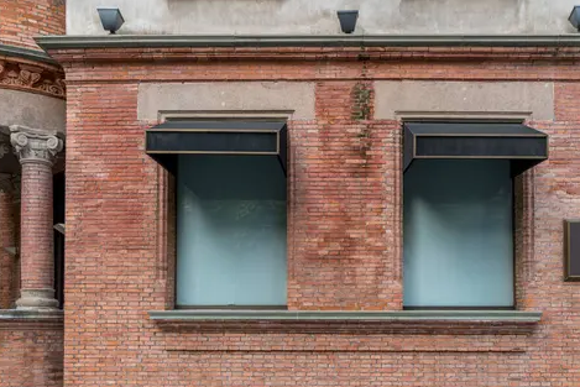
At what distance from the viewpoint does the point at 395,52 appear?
10.9 metres

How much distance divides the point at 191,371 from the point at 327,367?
6.30 ft

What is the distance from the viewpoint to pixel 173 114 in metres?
11.1

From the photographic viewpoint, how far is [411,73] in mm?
11012

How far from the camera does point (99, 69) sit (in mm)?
11182

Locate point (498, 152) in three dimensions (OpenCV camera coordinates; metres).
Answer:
(2.77, -0.54, 10.05)

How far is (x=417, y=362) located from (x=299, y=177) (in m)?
3.10

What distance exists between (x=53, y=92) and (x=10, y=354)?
405 centimetres

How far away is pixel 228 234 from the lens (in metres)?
11.4

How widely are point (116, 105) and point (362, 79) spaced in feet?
11.8

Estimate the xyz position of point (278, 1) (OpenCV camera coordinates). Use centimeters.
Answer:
(-16, -283, 1127)

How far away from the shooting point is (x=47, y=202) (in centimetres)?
1197

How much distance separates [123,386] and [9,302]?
5.24 meters

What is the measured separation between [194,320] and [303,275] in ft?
5.44

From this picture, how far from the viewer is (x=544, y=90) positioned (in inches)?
432

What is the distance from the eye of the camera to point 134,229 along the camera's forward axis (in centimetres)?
1098

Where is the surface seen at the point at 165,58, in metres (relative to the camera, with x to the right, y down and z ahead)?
(-1.81, -1.95, 11.08)

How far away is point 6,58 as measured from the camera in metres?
11.5
